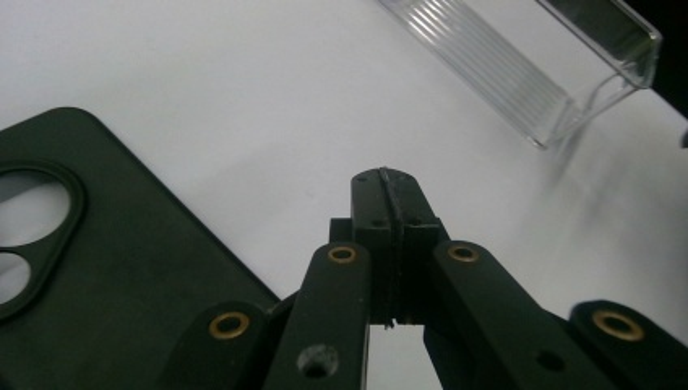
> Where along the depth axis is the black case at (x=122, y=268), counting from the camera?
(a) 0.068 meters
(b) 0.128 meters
b
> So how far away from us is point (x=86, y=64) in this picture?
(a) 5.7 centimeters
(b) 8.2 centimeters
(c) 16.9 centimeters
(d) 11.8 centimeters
c
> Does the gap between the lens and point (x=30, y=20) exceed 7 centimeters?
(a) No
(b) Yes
b
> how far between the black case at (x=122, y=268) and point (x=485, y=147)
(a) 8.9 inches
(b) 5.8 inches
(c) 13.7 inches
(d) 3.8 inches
a
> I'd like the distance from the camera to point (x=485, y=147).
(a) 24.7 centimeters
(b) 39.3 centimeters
a
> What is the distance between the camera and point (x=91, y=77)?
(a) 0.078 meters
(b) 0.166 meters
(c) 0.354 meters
b
